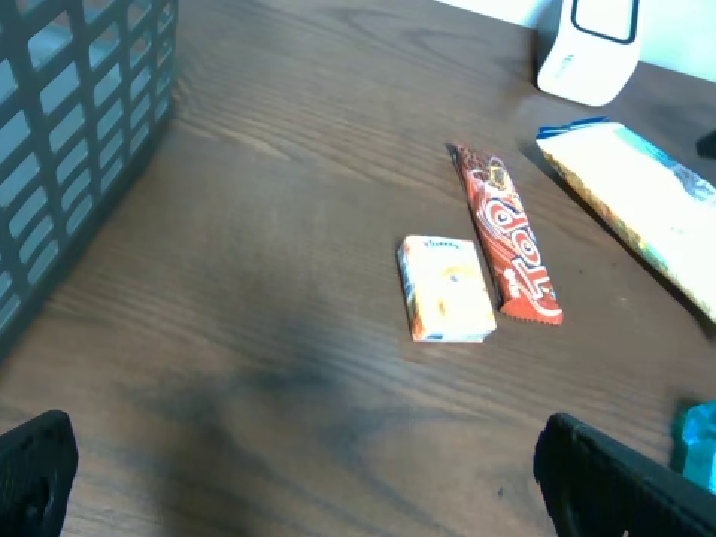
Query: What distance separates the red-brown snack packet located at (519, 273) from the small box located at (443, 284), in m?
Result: 0.068 metres
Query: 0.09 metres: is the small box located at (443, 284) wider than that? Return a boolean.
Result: false
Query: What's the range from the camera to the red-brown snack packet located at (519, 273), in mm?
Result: 358 millimetres
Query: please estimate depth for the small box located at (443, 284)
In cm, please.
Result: 33.4 centimetres
